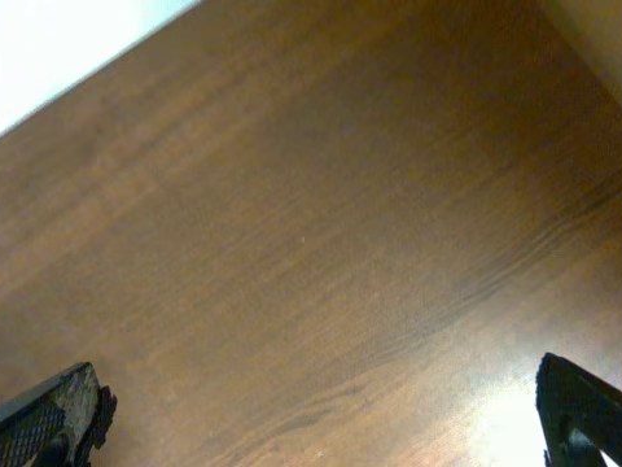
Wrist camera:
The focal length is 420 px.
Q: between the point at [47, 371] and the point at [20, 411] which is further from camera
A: the point at [47, 371]
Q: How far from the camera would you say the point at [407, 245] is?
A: 41.0 centimeters
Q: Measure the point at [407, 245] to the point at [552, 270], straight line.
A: 13.9 centimeters
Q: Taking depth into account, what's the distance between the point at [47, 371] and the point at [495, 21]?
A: 57.2 centimeters
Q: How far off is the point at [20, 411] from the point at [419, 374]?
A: 37.4 centimeters
